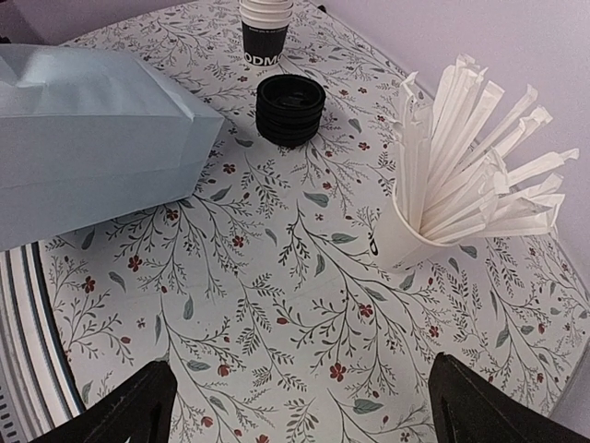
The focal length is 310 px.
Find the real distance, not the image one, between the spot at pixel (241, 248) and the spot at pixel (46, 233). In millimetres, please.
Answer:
In the real scene, the spot at pixel (241, 248) and the spot at pixel (46, 233) are separated by 207 mm, point to point.
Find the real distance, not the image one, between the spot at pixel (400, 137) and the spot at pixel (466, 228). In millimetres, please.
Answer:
In the real scene, the spot at pixel (400, 137) and the spot at pixel (466, 228) are separated by 80 mm, point to point.
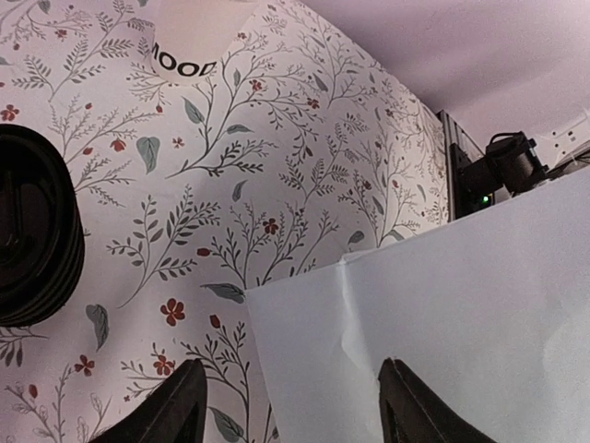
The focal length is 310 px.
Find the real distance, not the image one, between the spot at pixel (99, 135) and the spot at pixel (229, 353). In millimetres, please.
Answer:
In the real scene, the spot at pixel (99, 135) and the spot at pixel (229, 353) are separated by 186 mm, point to point.
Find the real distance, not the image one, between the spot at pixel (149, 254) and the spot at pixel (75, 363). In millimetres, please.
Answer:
In the real scene, the spot at pixel (149, 254) and the spot at pixel (75, 363) are separated by 88 mm, point to point.
